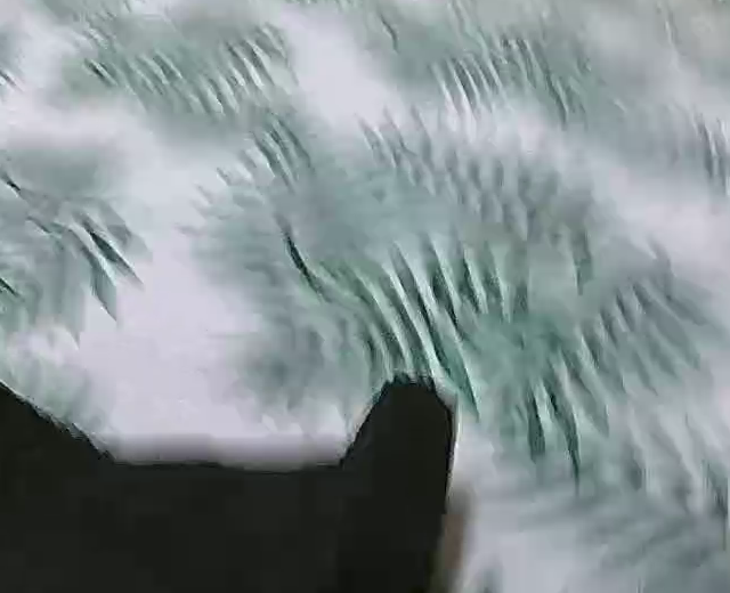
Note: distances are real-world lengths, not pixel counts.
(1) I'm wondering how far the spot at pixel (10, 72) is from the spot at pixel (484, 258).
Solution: about 38.6 cm
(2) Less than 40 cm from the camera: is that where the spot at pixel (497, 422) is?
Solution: yes
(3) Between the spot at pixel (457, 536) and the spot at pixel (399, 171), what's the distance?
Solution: about 16.3 cm
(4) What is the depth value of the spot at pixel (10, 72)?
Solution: about 44.4 cm
